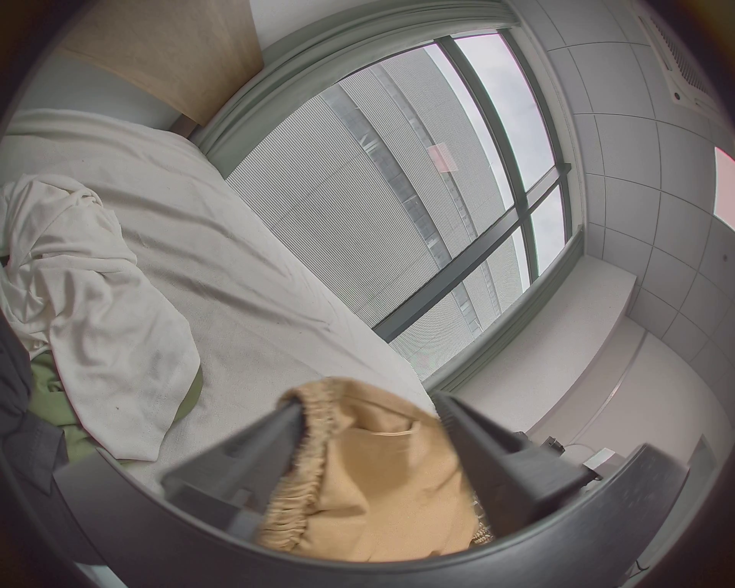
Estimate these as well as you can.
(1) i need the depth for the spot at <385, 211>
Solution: 110.1 centimeters
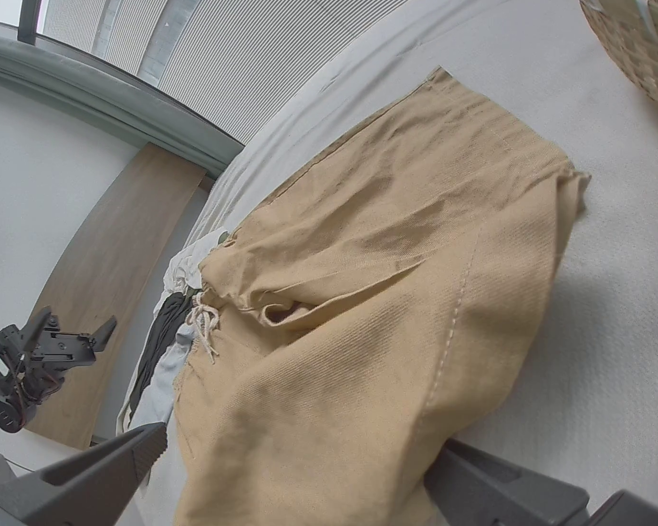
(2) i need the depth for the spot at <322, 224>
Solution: 20.8 centimeters
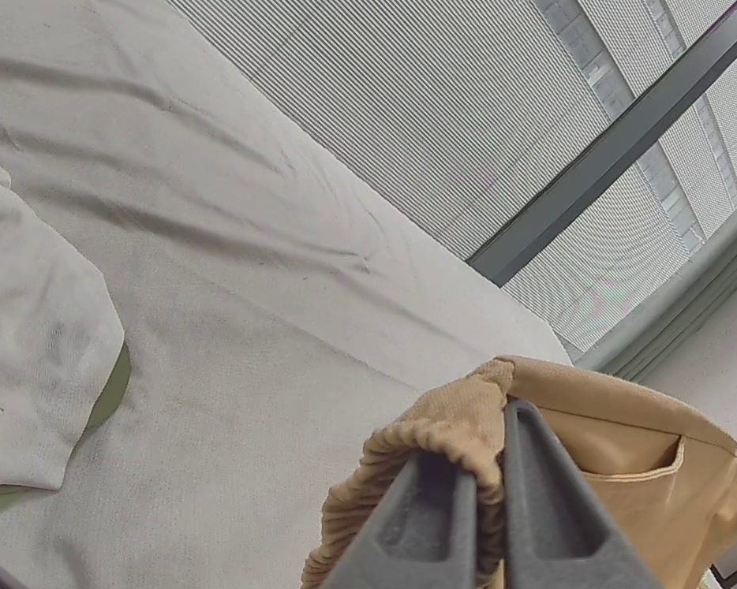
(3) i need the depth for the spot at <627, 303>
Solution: 163.4 centimeters
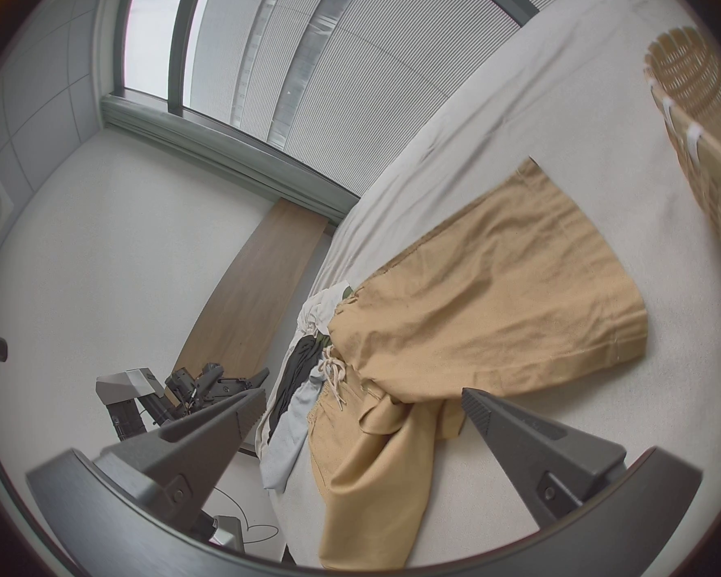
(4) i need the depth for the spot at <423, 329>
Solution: 20.7 centimeters
